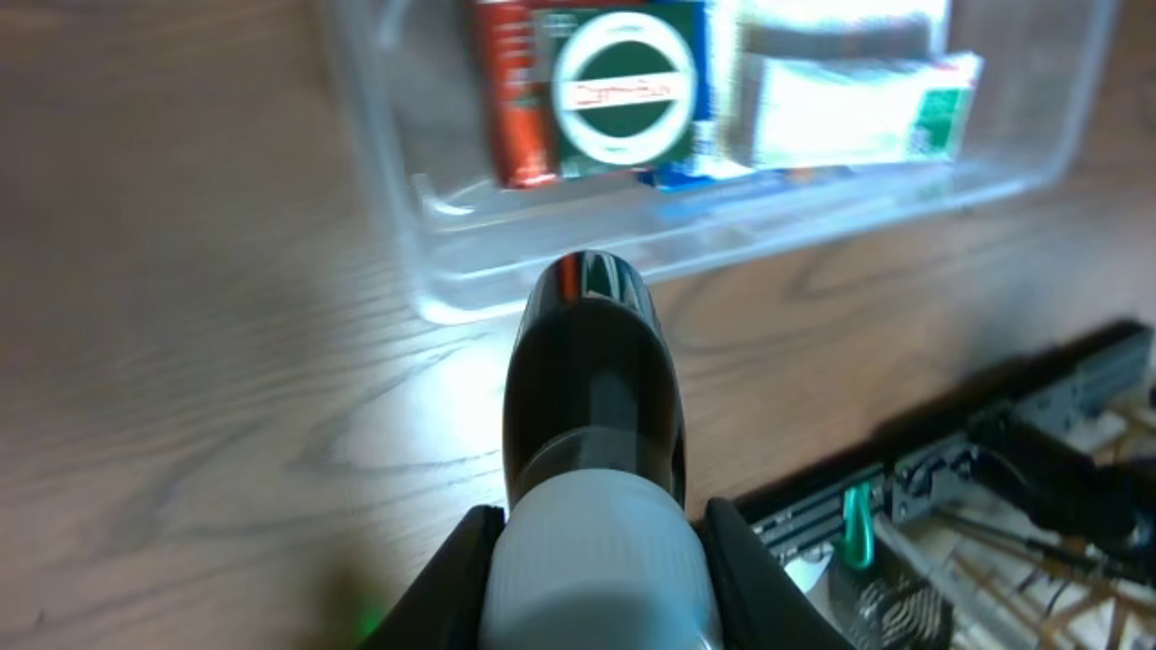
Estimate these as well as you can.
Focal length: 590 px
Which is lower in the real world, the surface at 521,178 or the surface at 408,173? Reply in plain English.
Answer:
The surface at 408,173 is lower.
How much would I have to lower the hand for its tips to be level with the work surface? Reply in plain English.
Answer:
The tips are 0.22 meters up.
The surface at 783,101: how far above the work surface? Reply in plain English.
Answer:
Its height is 0.06 meters.
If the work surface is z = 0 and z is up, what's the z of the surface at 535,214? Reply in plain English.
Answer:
It's 0.00 meters up.
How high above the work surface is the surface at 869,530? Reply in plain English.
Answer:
Its height is 0.03 meters.
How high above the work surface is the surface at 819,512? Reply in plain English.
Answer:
It's 0.02 meters up.
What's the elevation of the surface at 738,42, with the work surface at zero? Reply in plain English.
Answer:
It's 0.02 meters up.
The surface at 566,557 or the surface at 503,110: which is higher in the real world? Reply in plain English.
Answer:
The surface at 566,557 is higher.
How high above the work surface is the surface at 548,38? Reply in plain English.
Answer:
It's 0.06 meters up.
